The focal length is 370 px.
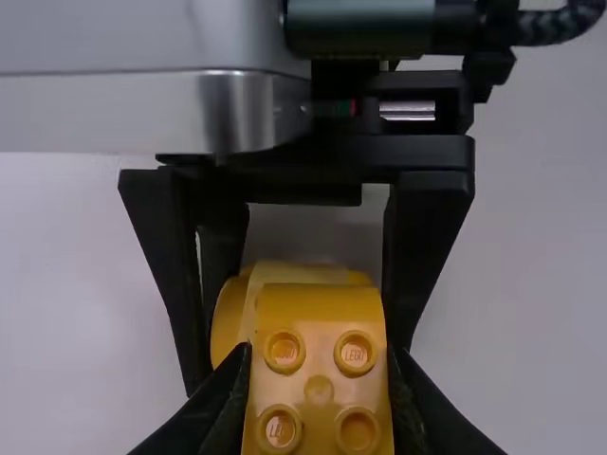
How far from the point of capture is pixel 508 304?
0.152 metres

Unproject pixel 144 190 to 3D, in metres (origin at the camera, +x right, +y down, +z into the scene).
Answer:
(-0.046, -0.011, 0.101)

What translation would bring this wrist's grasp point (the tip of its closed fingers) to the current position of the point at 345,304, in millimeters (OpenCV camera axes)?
(8, -15, 1)

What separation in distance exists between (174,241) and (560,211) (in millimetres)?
173

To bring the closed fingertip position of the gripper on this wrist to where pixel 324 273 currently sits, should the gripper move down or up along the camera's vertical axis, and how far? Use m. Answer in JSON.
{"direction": "up", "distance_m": 0.021}

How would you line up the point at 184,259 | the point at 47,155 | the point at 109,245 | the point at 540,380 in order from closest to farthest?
the point at 184,259
the point at 540,380
the point at 109,245
the point at 47,155

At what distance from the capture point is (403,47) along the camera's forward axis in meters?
0.062

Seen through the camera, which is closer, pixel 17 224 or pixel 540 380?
pixel 540 380

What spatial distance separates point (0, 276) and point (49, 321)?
0.123 ft

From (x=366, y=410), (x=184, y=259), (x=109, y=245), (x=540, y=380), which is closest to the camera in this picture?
(x=366, y=410)

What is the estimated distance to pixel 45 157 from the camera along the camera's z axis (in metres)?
0.203

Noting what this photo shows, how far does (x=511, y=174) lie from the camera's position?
18.7 centimetres

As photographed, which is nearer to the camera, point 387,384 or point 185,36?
point 185,36

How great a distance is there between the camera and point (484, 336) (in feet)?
0.478

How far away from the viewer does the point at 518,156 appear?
0.634 feet

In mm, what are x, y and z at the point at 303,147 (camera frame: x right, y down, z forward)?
(-2, -22, 97)

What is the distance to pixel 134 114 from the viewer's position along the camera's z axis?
49 millimetres

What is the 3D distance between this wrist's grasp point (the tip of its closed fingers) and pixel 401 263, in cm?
3.5

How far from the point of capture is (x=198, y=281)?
117 millimetres

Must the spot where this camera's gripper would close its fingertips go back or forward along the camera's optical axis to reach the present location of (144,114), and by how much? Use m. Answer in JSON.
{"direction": "back", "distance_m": 0.046}

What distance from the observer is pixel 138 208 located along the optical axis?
0.341 feet

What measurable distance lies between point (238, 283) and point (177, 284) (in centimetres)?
2.0

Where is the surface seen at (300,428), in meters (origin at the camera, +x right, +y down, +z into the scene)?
(-0.002, 0.042, 0.079)

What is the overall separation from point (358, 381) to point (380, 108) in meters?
0.068

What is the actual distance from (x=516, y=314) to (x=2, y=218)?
9.59 inches

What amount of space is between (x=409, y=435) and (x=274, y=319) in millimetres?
40

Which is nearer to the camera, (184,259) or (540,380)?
(184,259)
